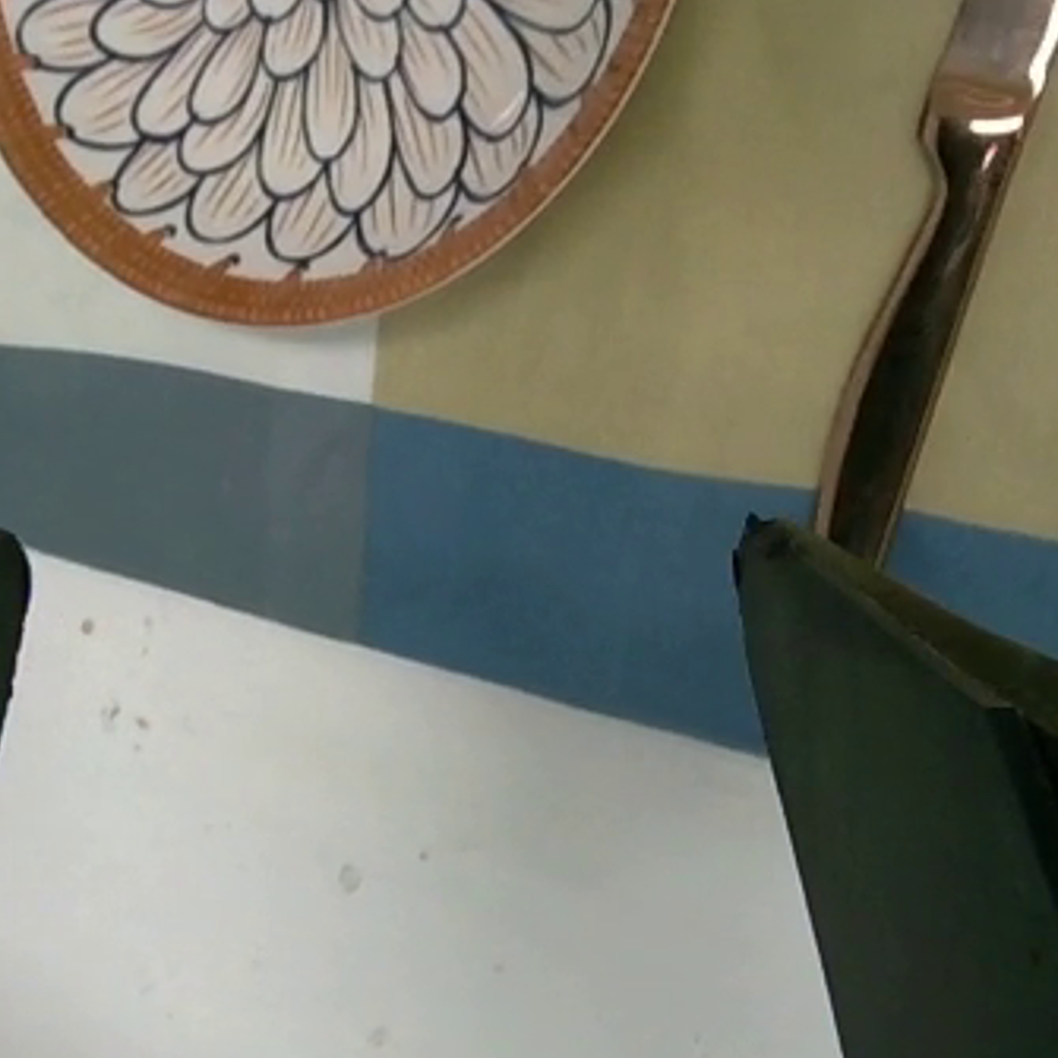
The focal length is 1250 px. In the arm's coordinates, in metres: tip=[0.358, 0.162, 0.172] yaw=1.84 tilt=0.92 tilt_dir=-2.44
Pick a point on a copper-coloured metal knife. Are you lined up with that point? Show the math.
Copper-coloured metal knife: pixel (986, 99)
Where the gripper would land, going straight down: (719, 438)
Offset right in the picture ≈ 0.053 m
Offset up in the picture ≈ 0.066 m
Picture right, in the arm's axes = (cos(yaw), sin(yaw)) = (cos(1.84), sin(1.84)) = (-0.266, 0.964)
Picture up, in the arm's axes = (-sin(yaw), cos(yaw)) = (-0.964, -0.266)
Move = offset right · picture right + offset up · picture up = 0.053 · (-0.266, 0.964) + 0.066 · (-0.964, -0.266) = (-0.078, 0.034) m
New position = tip + move = (0.358, 0.162) + (-0.078, 0.034) = (0.280, 0.196) m
Length of the move = √((-0.078)² + 0.034²) = 0.085 m
Lined up (within 0.02 m)? 0.085 ≥ 0.02, so no
